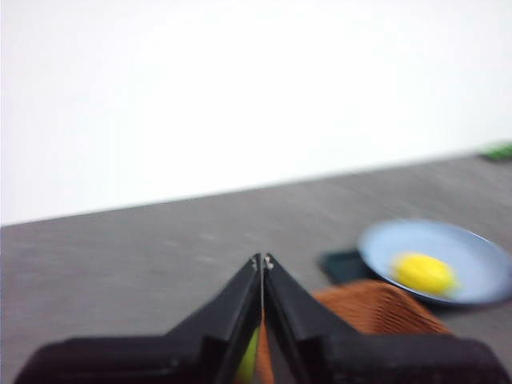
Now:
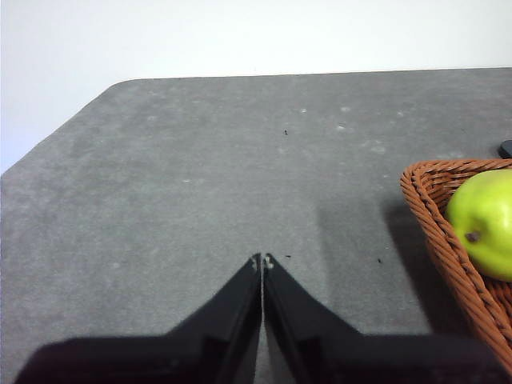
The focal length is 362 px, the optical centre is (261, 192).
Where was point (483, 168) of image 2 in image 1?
hidden
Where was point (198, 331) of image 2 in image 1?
on the gripper
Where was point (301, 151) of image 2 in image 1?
[172, 291]
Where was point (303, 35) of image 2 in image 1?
[165, 170]
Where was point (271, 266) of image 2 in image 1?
on the gripper
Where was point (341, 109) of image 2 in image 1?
[204, 236]
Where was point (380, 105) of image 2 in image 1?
[235, 227]
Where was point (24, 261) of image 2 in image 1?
out of view
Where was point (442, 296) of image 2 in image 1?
out of view
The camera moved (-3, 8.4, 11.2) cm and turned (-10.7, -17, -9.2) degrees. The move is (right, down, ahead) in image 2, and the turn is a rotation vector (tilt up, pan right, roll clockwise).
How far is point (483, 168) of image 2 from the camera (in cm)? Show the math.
In image 1: hidden, so can't triangulate
Estimated depth ≈ 28.7 cm
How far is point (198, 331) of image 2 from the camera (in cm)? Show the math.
In image 1: it moves with the camera, so can't triangulate
Estimated depth ≈ 8.0 cm
